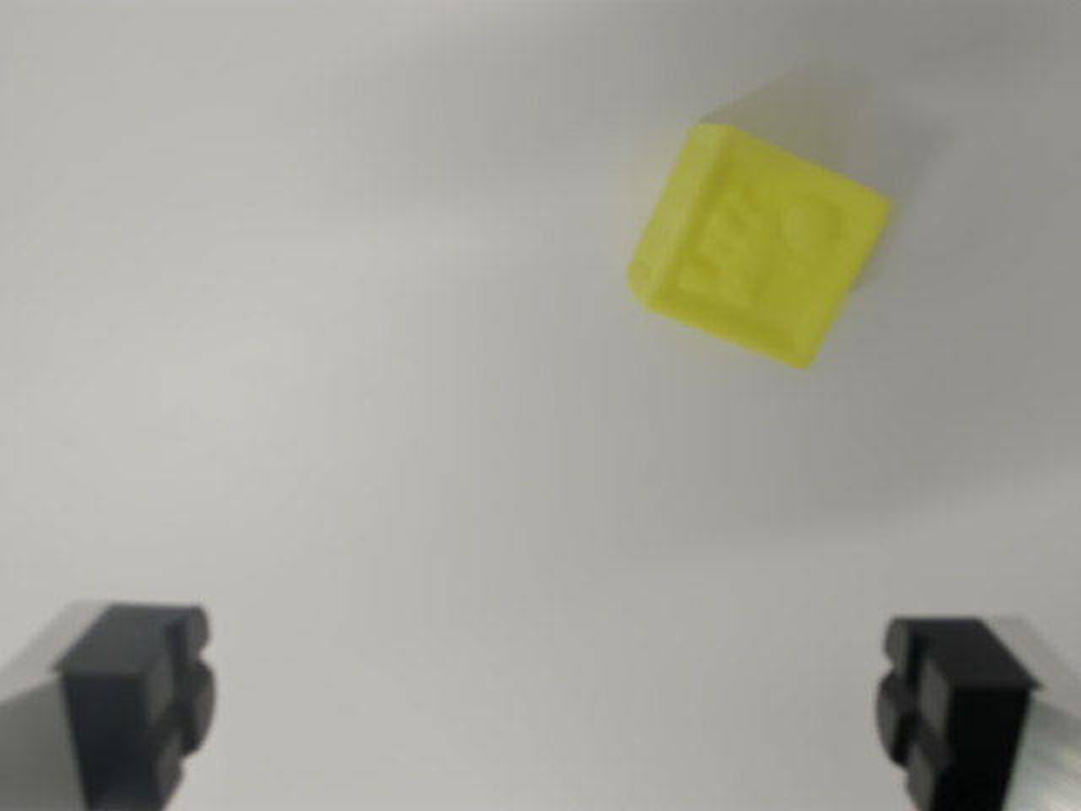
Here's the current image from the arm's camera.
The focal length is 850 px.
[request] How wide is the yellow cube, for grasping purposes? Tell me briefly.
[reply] Around 0.063 meters, I'd say.
